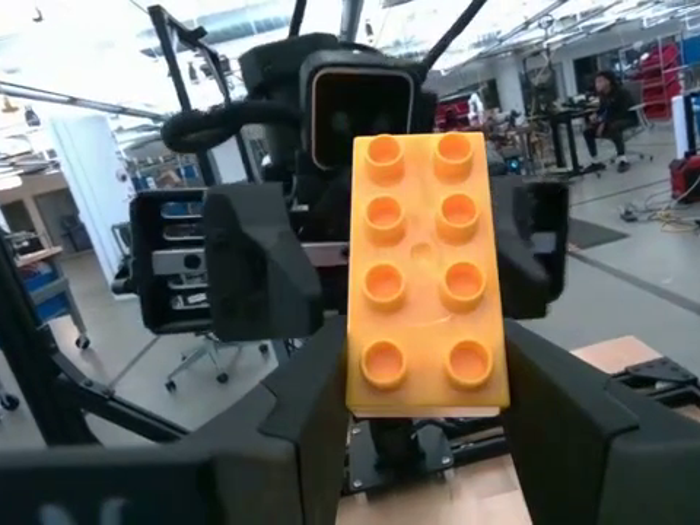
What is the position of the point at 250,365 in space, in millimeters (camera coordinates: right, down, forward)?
(-633, 657, 3066)

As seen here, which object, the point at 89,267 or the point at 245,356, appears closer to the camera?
the point at 245,356

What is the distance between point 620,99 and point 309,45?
6.174 meters

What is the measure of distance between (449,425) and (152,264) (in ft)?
1.678

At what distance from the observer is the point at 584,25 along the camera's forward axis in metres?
5.274

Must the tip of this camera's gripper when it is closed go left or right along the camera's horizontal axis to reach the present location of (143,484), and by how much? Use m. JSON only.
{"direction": "left", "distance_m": 0.033}

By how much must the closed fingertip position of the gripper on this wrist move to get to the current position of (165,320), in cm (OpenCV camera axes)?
(-9.2, 0.6, 8.8)

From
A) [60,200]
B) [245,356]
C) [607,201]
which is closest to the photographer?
[245,356]

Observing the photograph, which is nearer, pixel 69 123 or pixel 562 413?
pixel 562 413

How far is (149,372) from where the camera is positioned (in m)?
3.419

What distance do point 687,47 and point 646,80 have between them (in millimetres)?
541

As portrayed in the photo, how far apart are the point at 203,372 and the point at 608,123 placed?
17.022 feet

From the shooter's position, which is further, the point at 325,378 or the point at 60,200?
the point at 60,200

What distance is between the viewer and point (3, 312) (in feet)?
1.701

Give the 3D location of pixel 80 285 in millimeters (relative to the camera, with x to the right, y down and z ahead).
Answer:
(-2900, 244, 5262)

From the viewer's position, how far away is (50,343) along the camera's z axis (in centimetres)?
54.1

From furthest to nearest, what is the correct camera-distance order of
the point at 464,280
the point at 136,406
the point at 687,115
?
the point at 687,115 → the point at 136,406 → the point at 464,280

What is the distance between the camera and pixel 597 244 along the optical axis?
145.44 inches

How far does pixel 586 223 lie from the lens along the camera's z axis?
166.76 inches

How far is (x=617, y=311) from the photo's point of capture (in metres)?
2.547

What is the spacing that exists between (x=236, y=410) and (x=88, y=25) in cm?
576.3

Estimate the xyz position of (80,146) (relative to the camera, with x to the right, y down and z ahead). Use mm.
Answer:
(-2743, -1187, 4960)

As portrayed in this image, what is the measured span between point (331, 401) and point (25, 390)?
0.589m

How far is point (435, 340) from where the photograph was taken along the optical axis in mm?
91

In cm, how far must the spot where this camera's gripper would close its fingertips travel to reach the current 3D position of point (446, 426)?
54.6

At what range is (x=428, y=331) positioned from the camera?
92mm

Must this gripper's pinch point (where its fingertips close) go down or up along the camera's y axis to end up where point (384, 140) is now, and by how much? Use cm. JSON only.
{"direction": "up", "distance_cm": 4.6}
